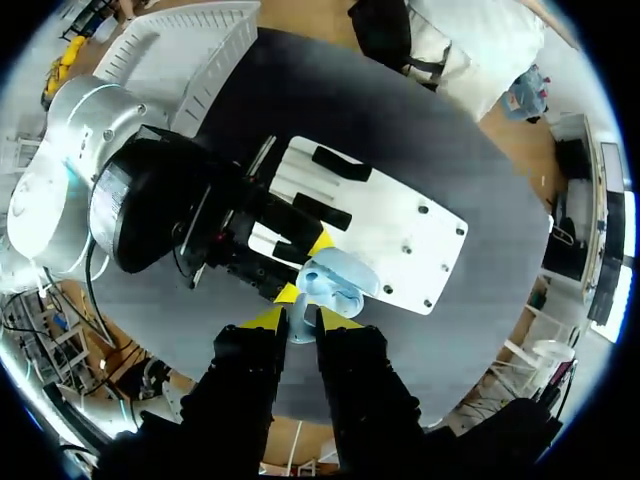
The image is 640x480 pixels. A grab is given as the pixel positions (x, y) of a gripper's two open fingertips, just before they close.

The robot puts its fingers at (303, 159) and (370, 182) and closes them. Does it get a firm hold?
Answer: Yes

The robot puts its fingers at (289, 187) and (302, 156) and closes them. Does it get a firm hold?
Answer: No

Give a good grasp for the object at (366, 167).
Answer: [[332, 182], [345, 151]]

